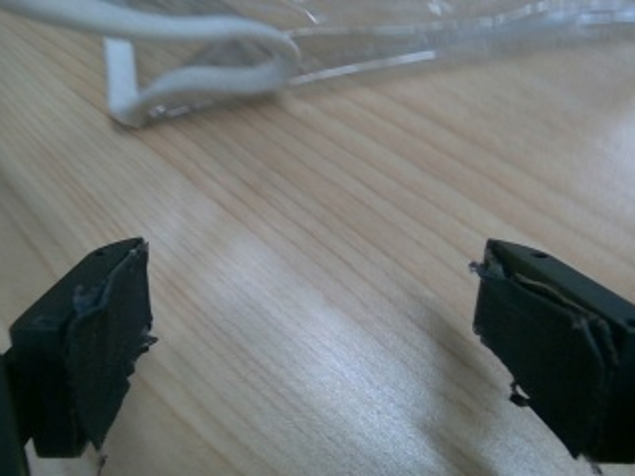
From where this photo was taken, how far away is point x=602, y=429? Answer in cm. Digits only.

6.8

Could you estimate how far point x=417, y=52 is from the camera? Answer in cm. Digits only.

17.3

Give me the depth of point x=159, y=137. Answer in cm. Digits only.

14.5

which is nearer, point x=219, y=377 or point x=8, y=64

point x=219, y=377

What is the depth separation between point x=330, y=435 and point x=612, y=280, the farther of the two? Answer in cm. Digits only.

2.5

